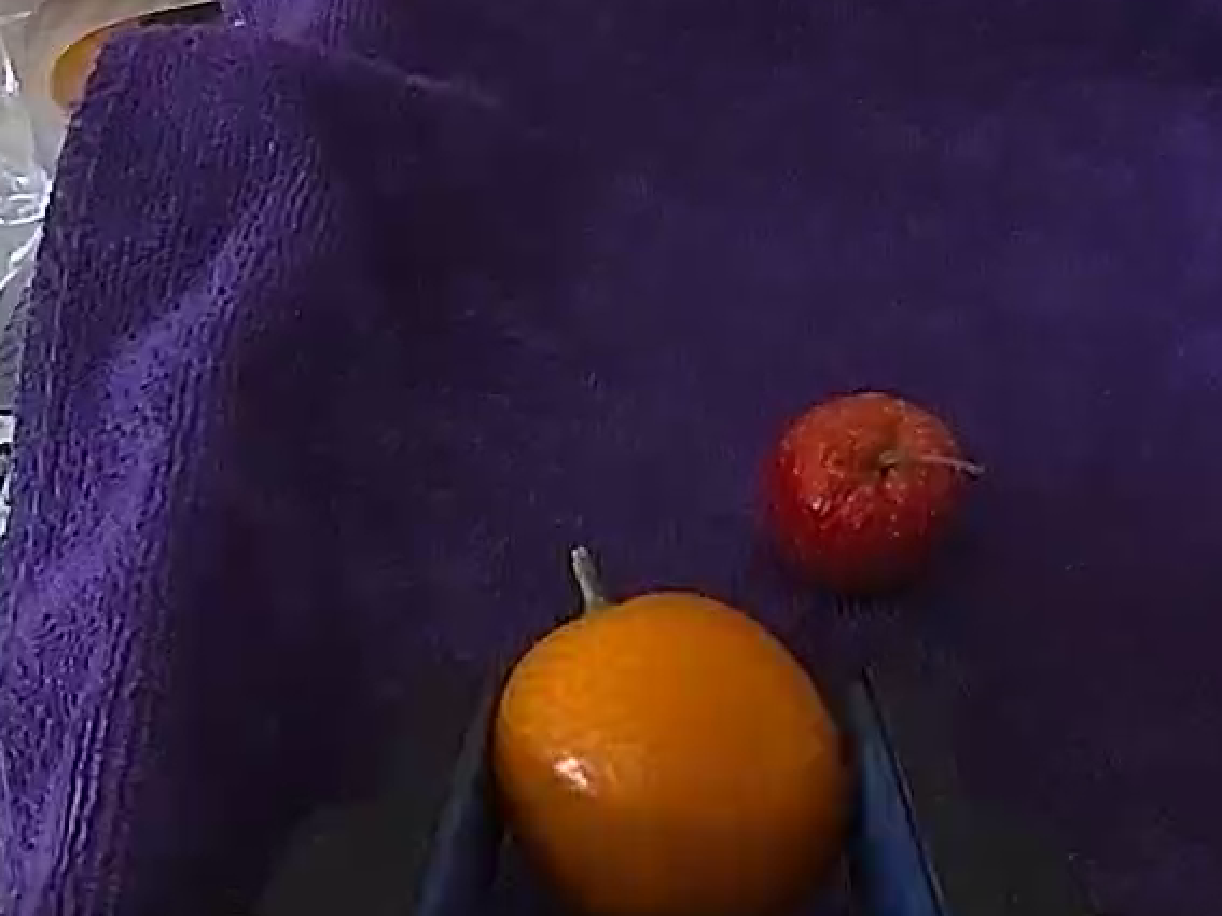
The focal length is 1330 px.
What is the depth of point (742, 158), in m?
0.203
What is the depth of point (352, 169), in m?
0.152
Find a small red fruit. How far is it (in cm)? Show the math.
Pixel: (863, 483)
Endpoints: (814, 582), (905, 400)
Apparent size = √((905 − 814)² + (582 − 400)²) = 203 px
Real size ≈ 2.3 cm
Depth = focal length × real size ÷ apparent size = 1330 × 2.3 ÷ 203 = 15.1 cm
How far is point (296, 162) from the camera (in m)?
0.146
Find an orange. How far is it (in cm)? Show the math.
Pixel: (671, 764)
Endpoints: (534, 858), (810, 680)
Apparent size = √((810 − 534)² + (858 − 680)²) = 328 px
Real size ≈ 2.7 cm
Depth = focal length × real size ÷ apparent size = 1330 × 2.7 ÷ 328 = 10.9 cm
